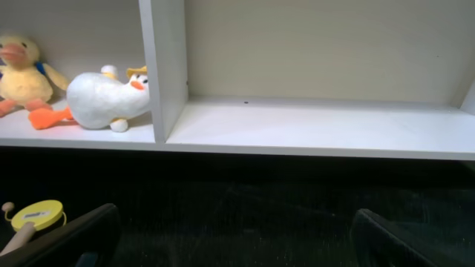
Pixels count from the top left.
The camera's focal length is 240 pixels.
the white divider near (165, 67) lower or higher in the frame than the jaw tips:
higher
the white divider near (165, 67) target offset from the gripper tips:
9.5 centimeters left / 0.4 centimeters up / 23.8 centimeters forward
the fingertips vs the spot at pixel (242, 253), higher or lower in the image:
higher
